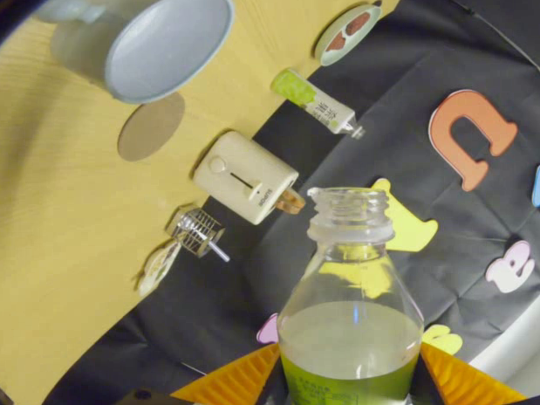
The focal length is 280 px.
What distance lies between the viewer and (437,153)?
0.692 m

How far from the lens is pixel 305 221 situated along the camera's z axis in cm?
77.8

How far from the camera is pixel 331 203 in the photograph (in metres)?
0.094

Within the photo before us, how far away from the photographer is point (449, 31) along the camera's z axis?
1.895 ft

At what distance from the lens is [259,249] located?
0.806 m

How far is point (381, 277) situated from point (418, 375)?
5.8cm

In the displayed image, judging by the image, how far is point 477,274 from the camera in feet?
2.478

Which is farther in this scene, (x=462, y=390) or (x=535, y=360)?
(x=535, y=360)

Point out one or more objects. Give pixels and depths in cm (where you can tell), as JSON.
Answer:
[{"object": "handle", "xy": [71, 9]}, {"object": "pale wooden worktop", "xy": [50, 261]}, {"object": "round brown coaster", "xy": [151, 126], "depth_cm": 35.2}, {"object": "round patterned disc", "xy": [348, 32], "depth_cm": 52.7}]

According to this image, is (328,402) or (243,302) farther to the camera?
(243,302)

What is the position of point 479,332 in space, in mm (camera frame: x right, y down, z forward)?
(842, 631, 808)

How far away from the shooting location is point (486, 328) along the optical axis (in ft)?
2.625

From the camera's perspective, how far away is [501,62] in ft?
1.855

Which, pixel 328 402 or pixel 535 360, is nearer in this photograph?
pixel 328 402

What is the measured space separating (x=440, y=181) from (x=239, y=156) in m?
0.589

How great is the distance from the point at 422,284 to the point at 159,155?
867 millimetres

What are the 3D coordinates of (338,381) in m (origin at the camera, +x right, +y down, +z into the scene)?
(0.019, 0.070, 0.076)

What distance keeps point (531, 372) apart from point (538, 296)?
58.2cm
